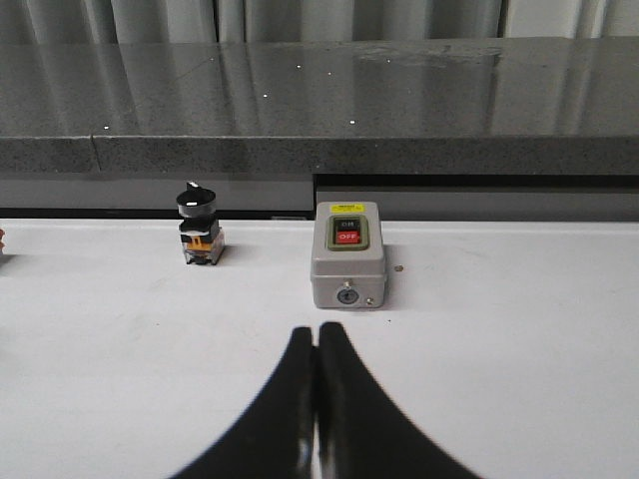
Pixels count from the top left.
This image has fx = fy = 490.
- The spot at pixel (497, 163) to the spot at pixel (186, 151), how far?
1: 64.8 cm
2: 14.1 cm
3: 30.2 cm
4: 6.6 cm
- 3
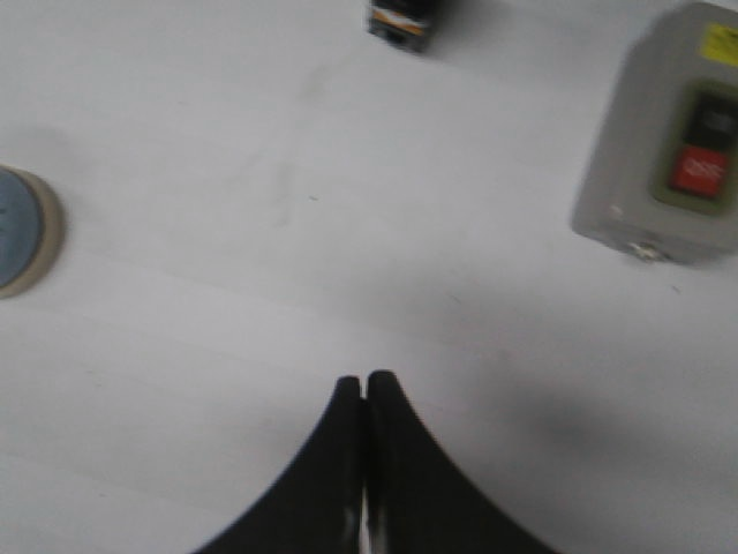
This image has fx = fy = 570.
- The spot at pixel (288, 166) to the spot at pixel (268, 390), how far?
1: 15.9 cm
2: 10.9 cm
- 2
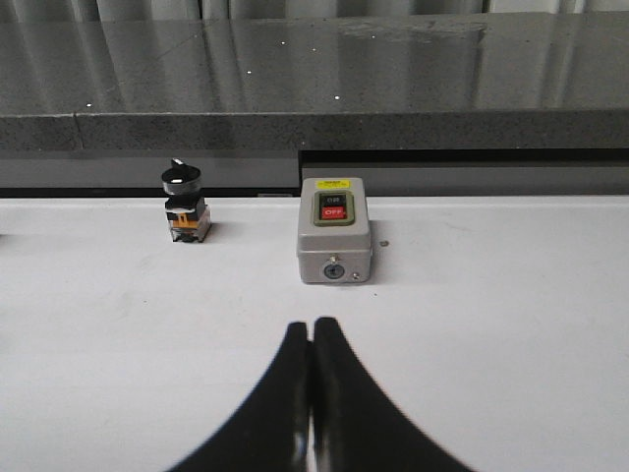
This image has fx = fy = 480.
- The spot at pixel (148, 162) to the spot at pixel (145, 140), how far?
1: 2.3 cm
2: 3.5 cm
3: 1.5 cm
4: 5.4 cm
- 2
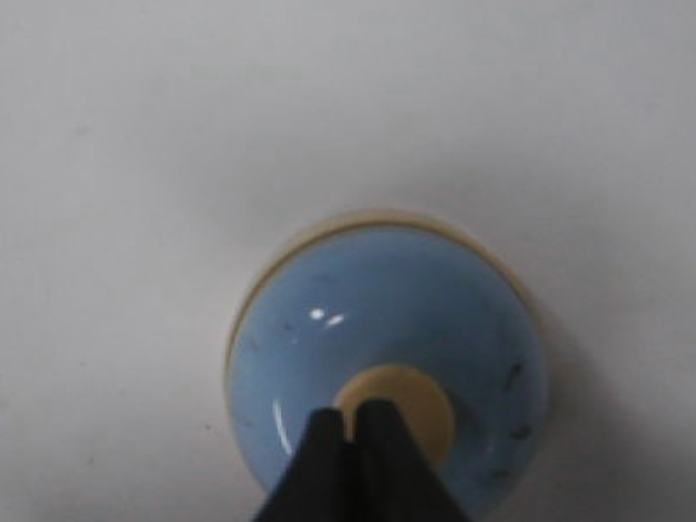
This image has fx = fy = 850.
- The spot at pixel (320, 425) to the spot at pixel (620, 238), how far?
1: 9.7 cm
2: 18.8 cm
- 1
